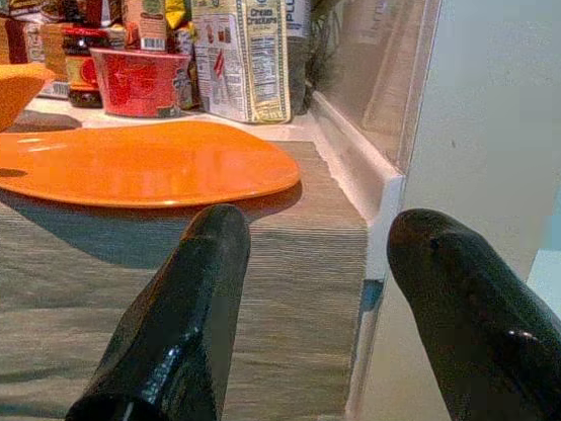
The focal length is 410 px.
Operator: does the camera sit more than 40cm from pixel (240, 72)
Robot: yes
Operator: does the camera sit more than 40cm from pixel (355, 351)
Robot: no
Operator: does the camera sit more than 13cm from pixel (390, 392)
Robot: yes
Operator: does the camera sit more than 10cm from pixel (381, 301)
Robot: yes
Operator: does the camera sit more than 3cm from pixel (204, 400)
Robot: yes
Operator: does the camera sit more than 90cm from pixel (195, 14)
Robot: no
